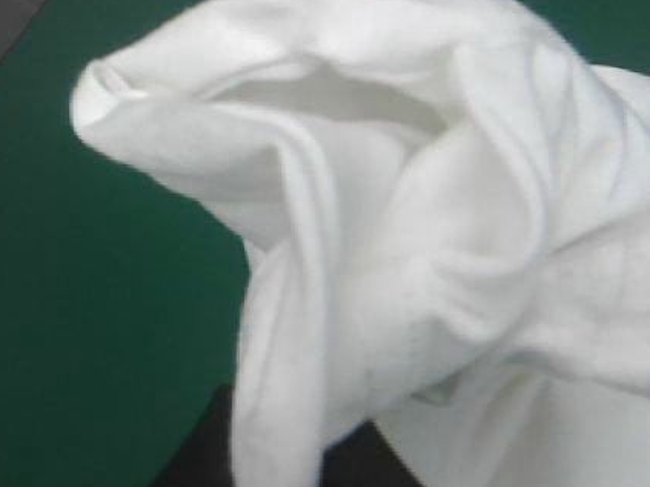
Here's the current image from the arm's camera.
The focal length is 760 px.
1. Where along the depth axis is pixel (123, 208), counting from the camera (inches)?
Approx. 17.1 inches.
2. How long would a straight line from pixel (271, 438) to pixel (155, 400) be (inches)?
Approx. 11.9 inches.
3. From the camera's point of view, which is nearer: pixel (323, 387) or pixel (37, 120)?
Pixel (323, 387).
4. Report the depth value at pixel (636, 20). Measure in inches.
Approx. 10.5 inches.
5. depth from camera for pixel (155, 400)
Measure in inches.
Approx. 14.7 inches.
